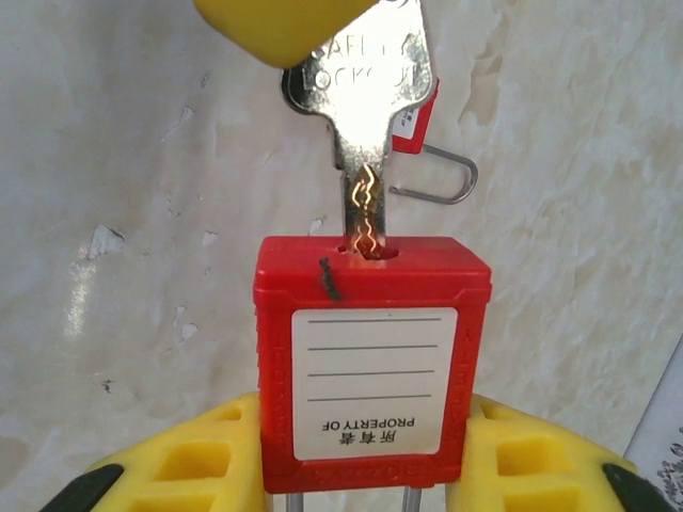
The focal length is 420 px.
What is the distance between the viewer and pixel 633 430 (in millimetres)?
511

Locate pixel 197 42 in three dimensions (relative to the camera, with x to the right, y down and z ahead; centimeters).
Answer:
(-5.8, -8.9, 16.9)

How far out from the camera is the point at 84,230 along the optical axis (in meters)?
0.171

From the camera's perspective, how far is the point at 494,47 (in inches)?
9.38

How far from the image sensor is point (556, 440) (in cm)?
6.8

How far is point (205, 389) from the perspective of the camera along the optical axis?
21.9cm

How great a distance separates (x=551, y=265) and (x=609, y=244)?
0.076 m

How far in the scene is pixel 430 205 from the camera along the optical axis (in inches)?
9.91

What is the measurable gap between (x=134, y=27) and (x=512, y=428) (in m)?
0.181

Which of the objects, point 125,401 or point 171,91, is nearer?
point 171,91

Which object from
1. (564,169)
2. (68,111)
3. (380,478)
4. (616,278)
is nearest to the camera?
(380,478)

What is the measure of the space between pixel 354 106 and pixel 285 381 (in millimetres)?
45

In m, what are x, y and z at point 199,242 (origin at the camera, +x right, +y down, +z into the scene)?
(-0.066, -0.008, 0.195)

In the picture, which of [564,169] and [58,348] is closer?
[58,348]

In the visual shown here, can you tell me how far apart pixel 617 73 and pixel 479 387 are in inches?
9.94

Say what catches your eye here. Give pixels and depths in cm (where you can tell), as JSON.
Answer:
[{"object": "small red tag", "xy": [416, 128], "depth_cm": 20.6}, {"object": "red padlock", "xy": [368, 352], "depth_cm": 6.8}, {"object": "table", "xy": [128, 160], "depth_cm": 17.1}, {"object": "wire ring", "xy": [443, 176]}]

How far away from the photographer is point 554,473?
2.38 inches

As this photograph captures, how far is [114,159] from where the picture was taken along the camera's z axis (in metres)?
0.168
